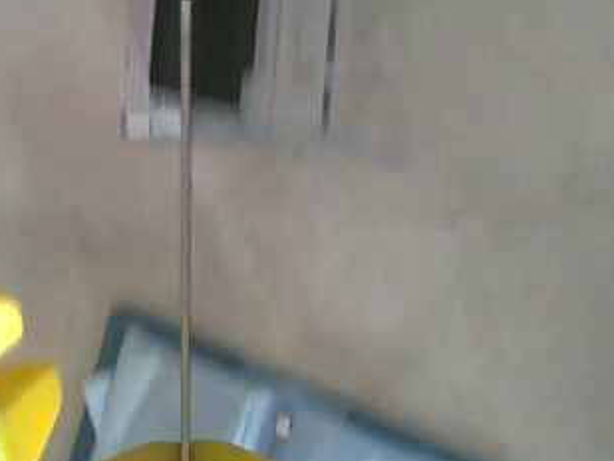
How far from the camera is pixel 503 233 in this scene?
264mm

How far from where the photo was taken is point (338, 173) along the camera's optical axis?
28.0cm

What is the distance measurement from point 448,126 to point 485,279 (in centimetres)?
5.1

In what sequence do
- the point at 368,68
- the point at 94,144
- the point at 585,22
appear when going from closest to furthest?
the point at 585,22
the point at 368,68
the point at 94,144

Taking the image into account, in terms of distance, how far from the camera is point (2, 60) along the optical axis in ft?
1.069

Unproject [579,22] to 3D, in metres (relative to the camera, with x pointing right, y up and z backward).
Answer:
(0.083, 0.065, -0.256)

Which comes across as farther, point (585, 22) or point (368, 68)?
point (368, 68)

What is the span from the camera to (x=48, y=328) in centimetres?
32.1

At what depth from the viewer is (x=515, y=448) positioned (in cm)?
26.5

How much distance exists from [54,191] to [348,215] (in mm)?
127

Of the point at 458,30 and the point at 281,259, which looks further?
the point at 281,259

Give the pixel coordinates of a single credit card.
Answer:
[185, 229]

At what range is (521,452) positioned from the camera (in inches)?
10.41

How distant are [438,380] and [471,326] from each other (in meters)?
0.021

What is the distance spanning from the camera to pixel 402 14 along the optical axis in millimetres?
272

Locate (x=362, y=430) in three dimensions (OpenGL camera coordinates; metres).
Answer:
(0.018, -0.068, -0.276)

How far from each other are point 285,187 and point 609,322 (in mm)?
112

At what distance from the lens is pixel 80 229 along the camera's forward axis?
1.033 feet
